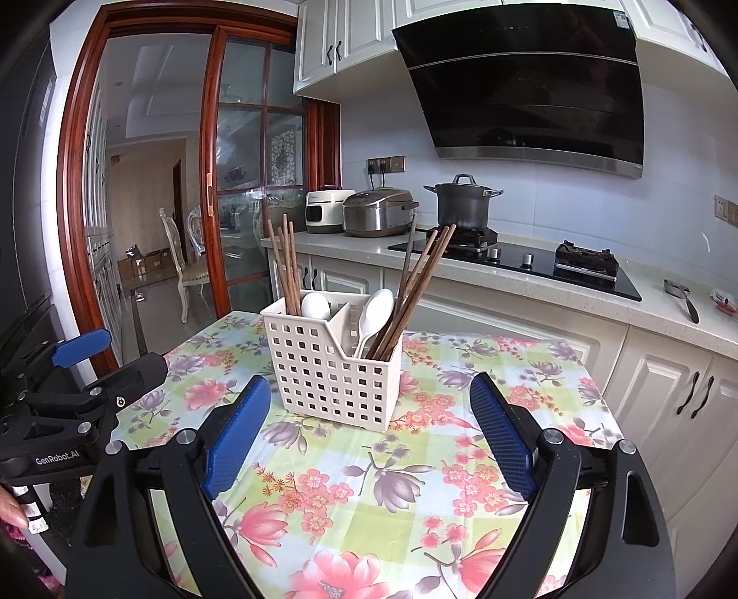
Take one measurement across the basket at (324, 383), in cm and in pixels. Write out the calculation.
True span ≈ 16.1 cm
Edges: (325, 419), (333, 292)
Span in pixels = √((333 − 325)² + (419 − 292)²) = 127 px
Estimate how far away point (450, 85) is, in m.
0.827
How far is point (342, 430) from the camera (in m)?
0.328
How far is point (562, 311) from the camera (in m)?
0.567
